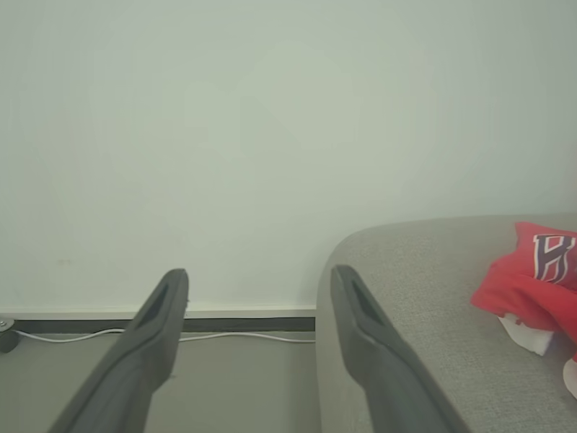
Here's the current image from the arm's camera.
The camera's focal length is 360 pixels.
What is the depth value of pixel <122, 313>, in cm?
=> About 81.1 centimeters
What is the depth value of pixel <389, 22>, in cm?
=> About 56.6 centimeters
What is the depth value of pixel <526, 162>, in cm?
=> About 66.5 centimeters
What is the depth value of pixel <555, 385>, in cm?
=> About 25.3 centimeters
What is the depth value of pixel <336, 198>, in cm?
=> About 69.8 centimeters
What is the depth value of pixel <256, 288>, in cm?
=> About 79.9 centimeters
